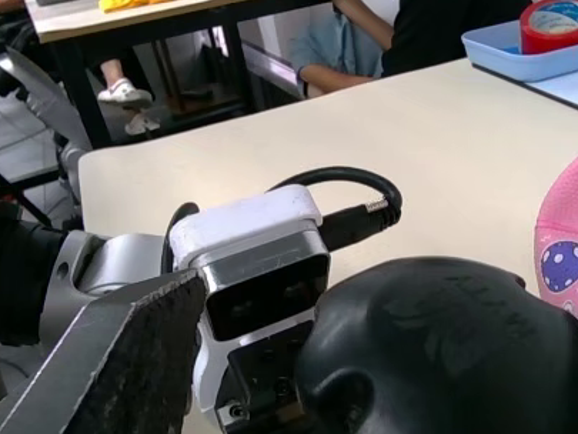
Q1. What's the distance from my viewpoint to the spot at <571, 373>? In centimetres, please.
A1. 7.1 centimetres

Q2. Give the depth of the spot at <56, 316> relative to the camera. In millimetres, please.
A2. 274 millimetres

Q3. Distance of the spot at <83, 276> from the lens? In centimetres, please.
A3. 28.7 centimetres

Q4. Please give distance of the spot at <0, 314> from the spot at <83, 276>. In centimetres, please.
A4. 4.0 centimetres

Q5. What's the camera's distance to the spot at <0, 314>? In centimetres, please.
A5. 27.5 centimetres

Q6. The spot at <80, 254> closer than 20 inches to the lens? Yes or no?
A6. Yes

